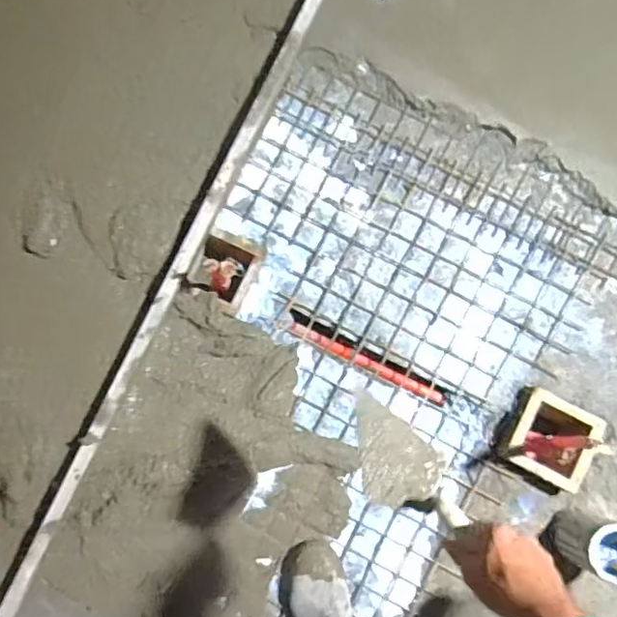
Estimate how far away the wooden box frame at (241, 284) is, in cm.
116.4
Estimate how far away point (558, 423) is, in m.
1.06
